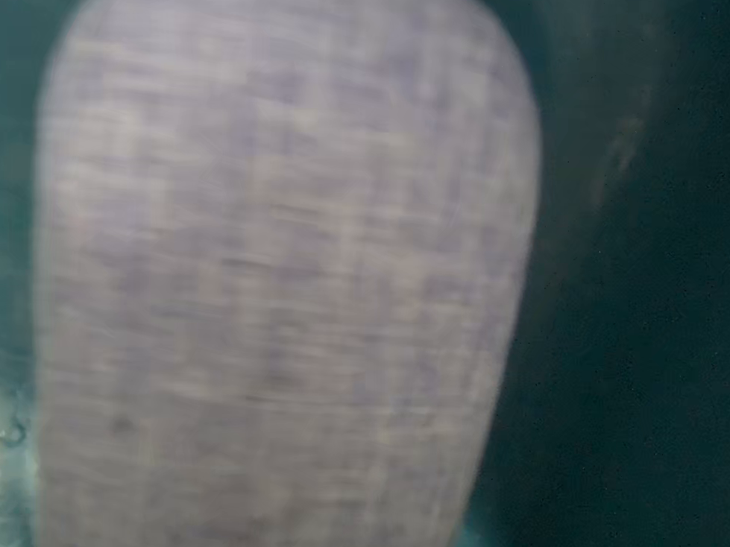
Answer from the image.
Operator: how far away is the spot at pixel column 8, row 283 from the camera in this shot
Robot: 2.7 inches
Operator: Looking at this photo, what's the depth of the spot at pixel column 616, row 89?
Robot: 3.6 inches
Operator: Tell me how far into the scene the spot at pixel column 517, row 460 sits, measured from the camera.
Robot: 4.2 inches
Operator: The spot at pixel column 10, row 72 or the spot at pixel column 537, row 279: which one is farther away from the camera?
Robot: The spot at pixel column 537, row 279
Operator: For the spot at pixel column 516, row 510 and the spot at pixel column 45, row 17, whose distance to the camera is larger?
Robot: The spot at pixel column 516, row 510
Operator: Measure how far the spot at pixel column 616, row 89 and the spot at pixel column 8, row 283 are from each other.
Robot: 3.9 inches
Operator: Find the distance between the spot at pixel column 537, row 279 and the spot at pixel column 10, row 72.
Robot: 3.6 inches
